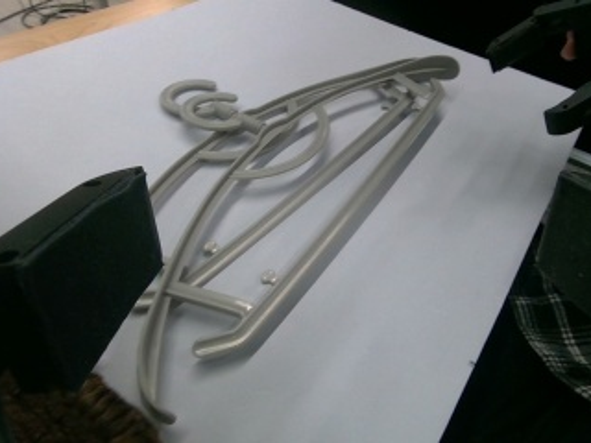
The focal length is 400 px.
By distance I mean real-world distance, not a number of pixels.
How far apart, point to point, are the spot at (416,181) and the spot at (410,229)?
They're about 5.6 centimeters apart.
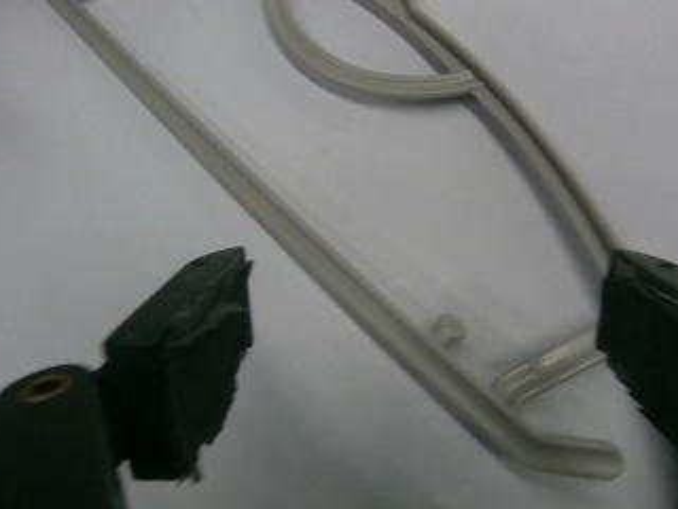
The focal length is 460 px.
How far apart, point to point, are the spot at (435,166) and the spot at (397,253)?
They're about 3.7 centimeters apart.
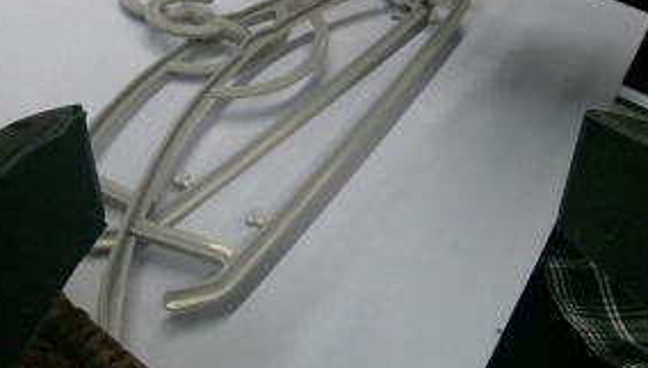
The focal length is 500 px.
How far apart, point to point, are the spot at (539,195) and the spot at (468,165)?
They're about 4.6 centimeters apart.
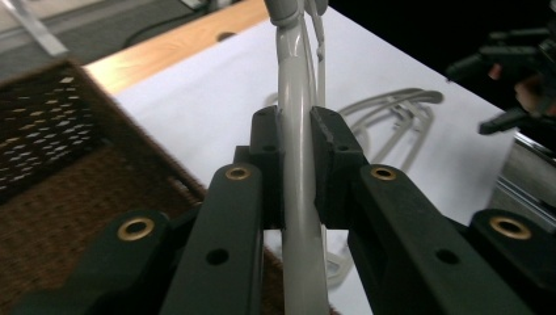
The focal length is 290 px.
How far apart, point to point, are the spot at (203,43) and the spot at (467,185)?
They're about 50.2 centimeters apart.
